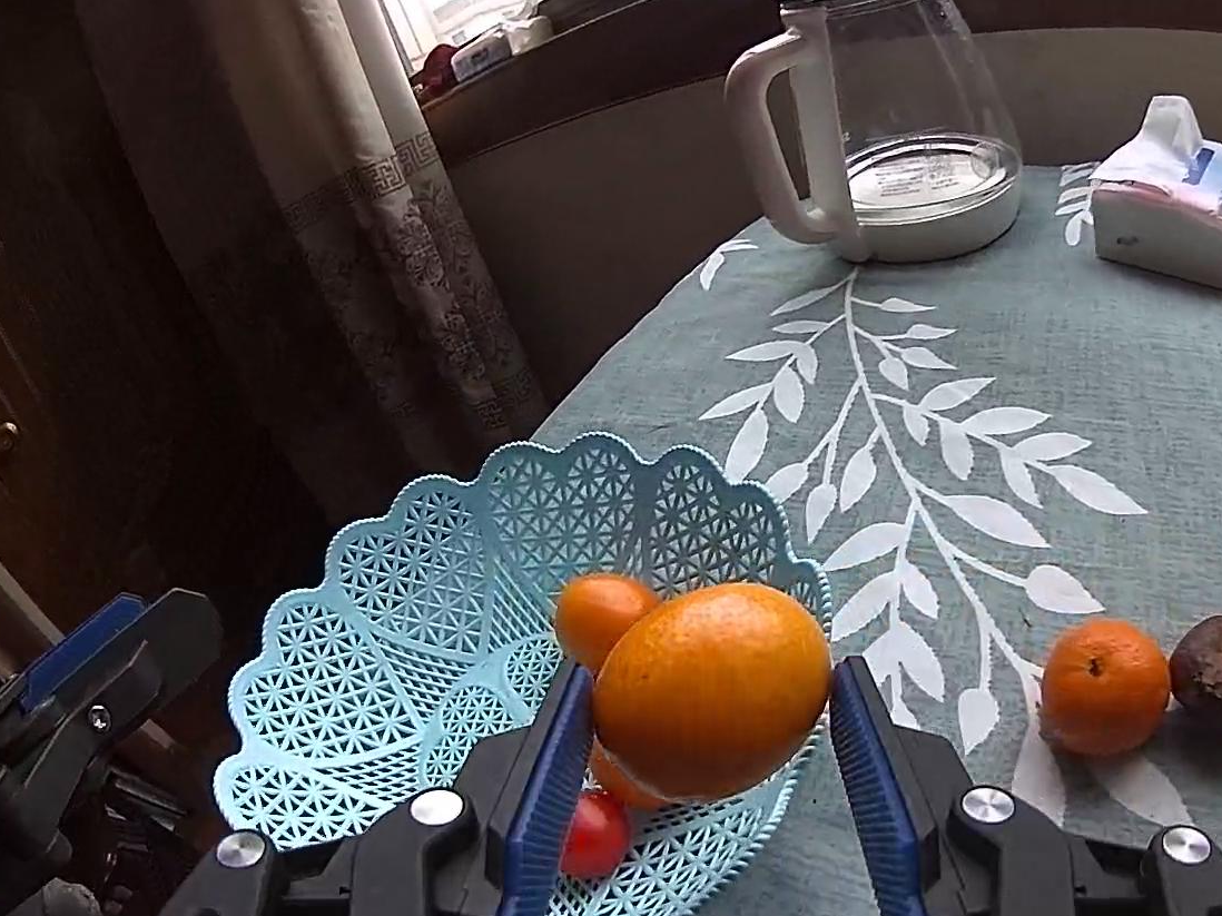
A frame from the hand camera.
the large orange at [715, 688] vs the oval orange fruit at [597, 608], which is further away oval orange fruit
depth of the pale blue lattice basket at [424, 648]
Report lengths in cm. 26.7
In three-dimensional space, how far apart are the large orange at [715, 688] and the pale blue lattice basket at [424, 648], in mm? 201
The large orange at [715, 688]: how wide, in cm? 4.3
